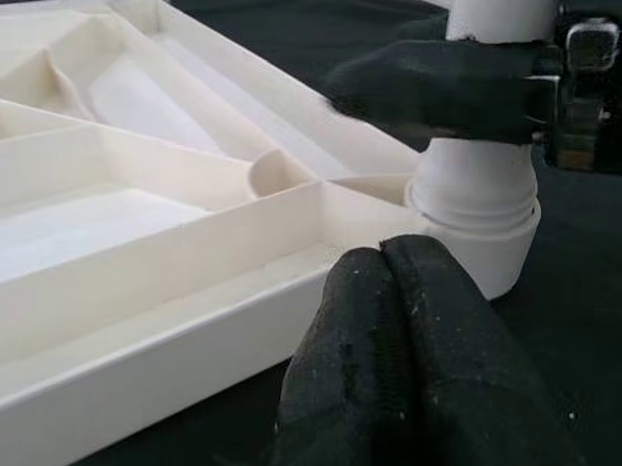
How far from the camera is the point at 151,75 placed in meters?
0.403

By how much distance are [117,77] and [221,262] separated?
25.6cm

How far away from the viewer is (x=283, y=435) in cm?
6.3

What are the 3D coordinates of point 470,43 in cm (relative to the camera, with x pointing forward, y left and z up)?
(14.9, -4.7, 5.6)

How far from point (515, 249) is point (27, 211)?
24.1cm

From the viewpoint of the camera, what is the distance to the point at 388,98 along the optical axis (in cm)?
15.7

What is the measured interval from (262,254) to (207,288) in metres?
0.027

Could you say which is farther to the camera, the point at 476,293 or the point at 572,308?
the point at 572,308

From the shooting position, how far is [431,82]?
0.149 metres

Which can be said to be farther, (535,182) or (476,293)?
(535,182)

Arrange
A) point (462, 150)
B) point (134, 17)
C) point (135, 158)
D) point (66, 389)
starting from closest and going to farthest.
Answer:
point (66, 389)
point (462, 150)
point (135, 158)
point (134, 17)

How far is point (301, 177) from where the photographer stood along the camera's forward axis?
0.812 ft

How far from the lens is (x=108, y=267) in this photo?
0.192 meters

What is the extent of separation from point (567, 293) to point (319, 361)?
0.187 meters

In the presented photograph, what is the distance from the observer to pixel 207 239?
208mm

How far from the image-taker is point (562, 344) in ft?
0.643

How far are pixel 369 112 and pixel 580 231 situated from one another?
15.5 cm

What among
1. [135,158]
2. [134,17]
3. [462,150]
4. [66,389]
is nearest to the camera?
[66,389]

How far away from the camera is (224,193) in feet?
0.840

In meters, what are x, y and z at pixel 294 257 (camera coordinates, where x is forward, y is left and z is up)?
(0.233, 0.007, -0.011)

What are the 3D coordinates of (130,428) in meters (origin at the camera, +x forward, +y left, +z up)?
(0.167, 0.055, -0.060)

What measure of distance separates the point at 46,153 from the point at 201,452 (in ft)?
0.643

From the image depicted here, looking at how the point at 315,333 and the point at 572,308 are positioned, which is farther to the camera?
the point at 572,308
